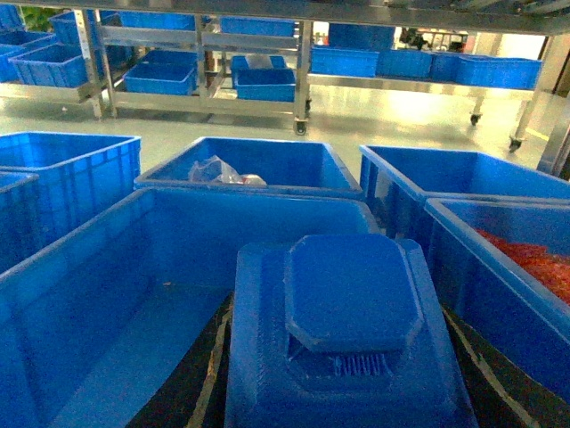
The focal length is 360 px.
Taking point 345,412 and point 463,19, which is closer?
point 345,412

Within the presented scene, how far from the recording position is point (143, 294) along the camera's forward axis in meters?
0.514

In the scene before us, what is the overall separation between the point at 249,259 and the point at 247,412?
3.0cm

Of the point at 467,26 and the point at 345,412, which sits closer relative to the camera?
the point at 345,412

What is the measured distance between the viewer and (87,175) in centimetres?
71.1

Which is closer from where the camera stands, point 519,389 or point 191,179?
point 519,389

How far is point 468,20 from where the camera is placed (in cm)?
79.0

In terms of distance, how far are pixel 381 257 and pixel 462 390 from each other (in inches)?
1.13

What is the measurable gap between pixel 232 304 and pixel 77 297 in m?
0.349

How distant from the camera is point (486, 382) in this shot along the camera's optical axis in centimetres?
6.3

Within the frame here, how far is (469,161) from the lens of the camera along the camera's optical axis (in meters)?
0.994

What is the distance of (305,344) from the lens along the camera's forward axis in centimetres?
6.4

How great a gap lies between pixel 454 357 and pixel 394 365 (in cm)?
1.2

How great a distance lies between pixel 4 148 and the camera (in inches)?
34.65

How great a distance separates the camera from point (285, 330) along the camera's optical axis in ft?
0.223

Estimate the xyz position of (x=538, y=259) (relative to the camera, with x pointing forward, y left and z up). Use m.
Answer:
(0.481, -0.332, -0.052)

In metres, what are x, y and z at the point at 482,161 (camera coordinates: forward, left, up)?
(0.970, -0.515, 0.163)

